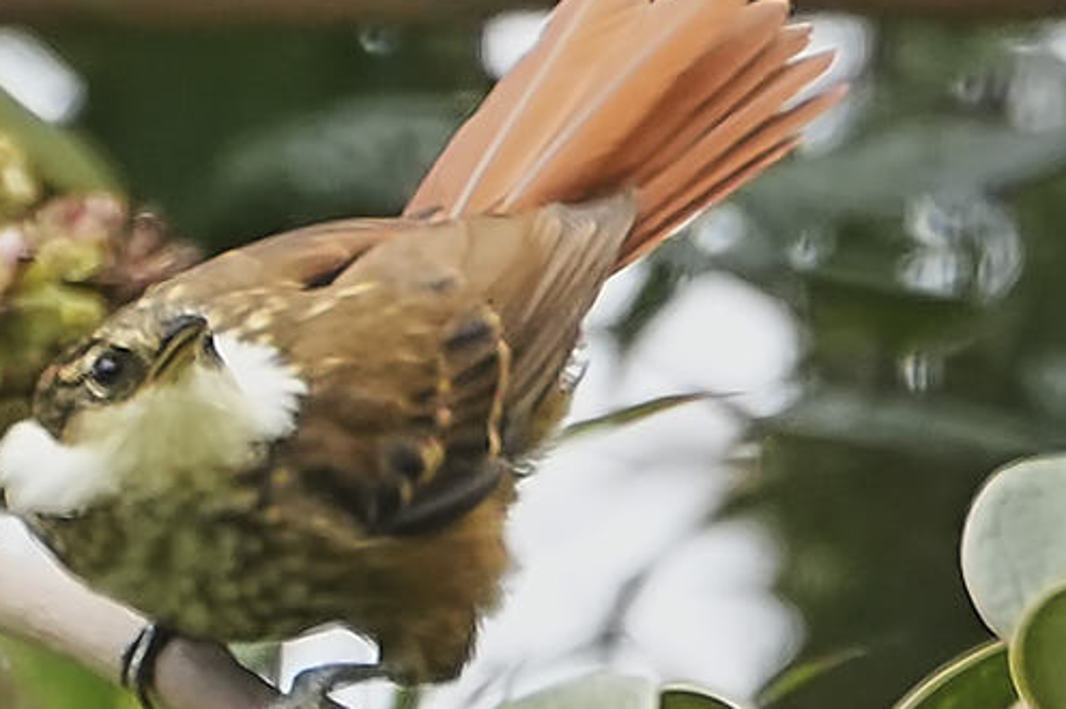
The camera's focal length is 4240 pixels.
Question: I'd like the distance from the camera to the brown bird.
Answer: 724mm

